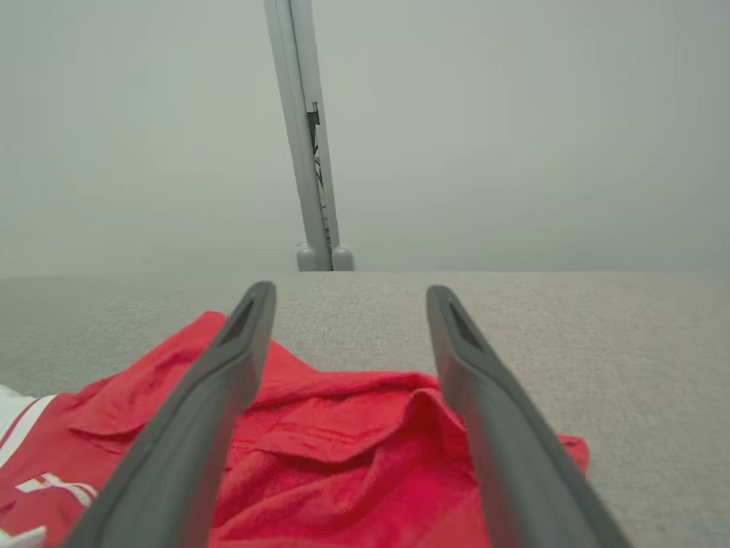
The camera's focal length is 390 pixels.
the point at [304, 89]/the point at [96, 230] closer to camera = The point at [304, 89].
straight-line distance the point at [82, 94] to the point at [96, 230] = 27.9 cm.
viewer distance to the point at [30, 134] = 70.1 cm.
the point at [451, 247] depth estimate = 69.5 cm.
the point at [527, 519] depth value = 5.9 cm.
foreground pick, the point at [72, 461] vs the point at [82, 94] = The point at [72, 461].
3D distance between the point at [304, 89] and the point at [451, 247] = 35.8 cm.
